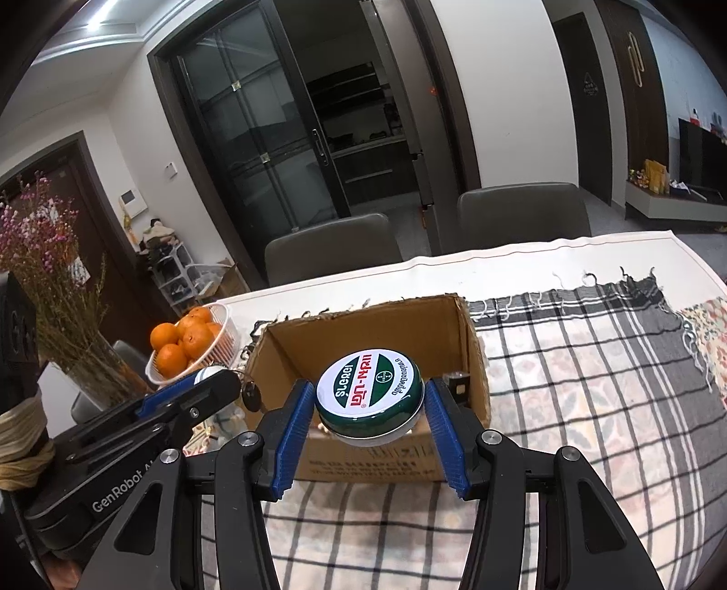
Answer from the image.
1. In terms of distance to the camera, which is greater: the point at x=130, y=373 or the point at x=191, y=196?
The point at x=191, y=196
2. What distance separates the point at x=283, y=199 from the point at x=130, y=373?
Roughly 1.4 m
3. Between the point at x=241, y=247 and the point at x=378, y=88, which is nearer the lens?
The point at x=241, y=247
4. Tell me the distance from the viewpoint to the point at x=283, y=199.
Roughly 1.5 m
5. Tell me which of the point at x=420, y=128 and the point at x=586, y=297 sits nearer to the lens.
The point at x=586, y=297
